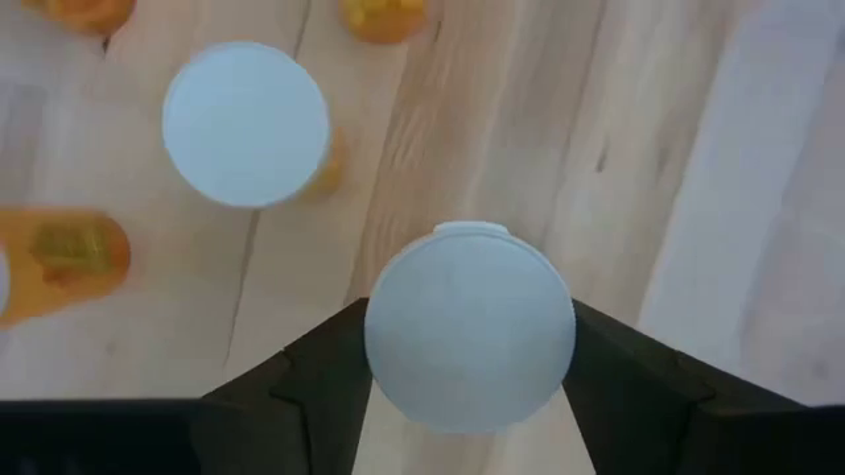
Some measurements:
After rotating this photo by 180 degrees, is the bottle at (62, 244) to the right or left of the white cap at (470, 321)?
right

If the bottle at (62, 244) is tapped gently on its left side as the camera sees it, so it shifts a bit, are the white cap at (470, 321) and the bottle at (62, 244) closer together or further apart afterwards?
closer together

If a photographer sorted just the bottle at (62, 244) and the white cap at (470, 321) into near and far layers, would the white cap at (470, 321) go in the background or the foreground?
the foreground

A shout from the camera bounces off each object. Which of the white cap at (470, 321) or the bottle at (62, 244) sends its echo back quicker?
the white cap

